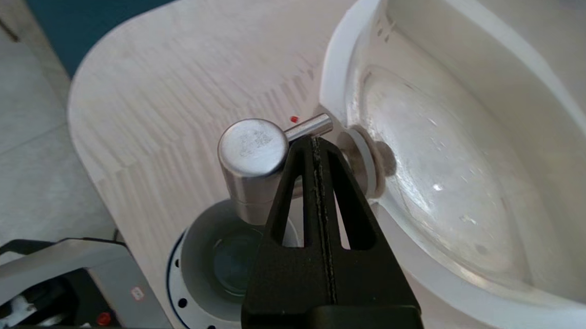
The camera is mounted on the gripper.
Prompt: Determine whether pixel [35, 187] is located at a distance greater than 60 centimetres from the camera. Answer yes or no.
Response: yes

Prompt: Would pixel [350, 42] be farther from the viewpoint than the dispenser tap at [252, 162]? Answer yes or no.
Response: yes

